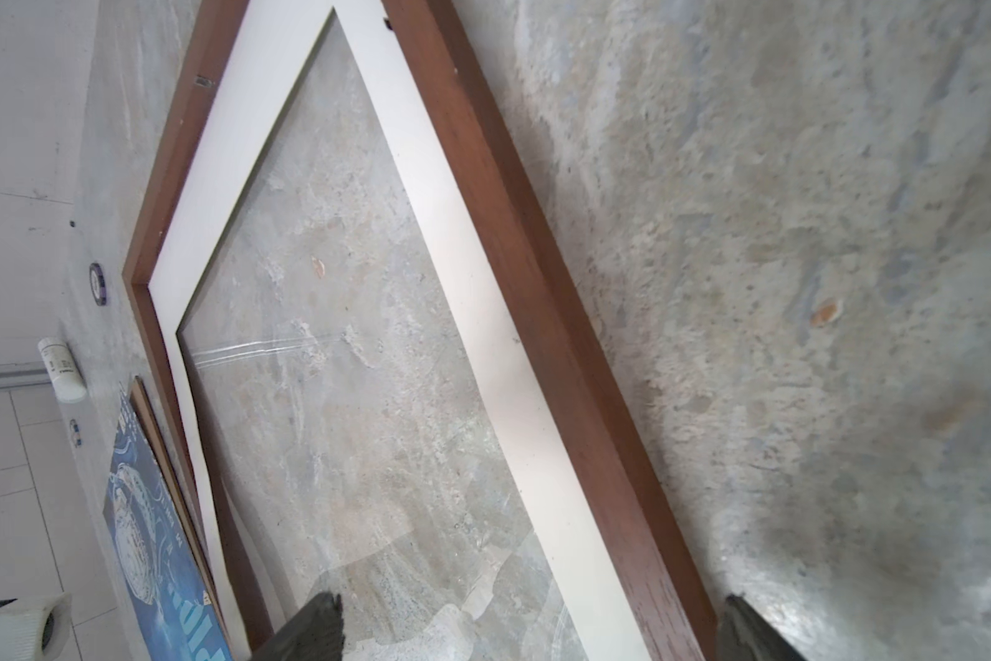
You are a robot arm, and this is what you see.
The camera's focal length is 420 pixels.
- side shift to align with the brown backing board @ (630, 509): 28 mm to the right
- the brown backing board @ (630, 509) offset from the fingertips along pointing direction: 25 mm
